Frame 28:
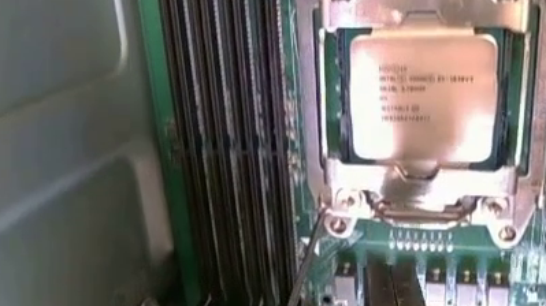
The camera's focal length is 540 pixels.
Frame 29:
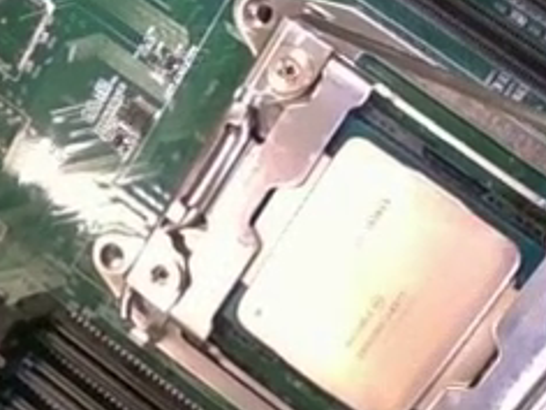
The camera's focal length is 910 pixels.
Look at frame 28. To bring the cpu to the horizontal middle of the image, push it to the left.
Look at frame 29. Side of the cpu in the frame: right.
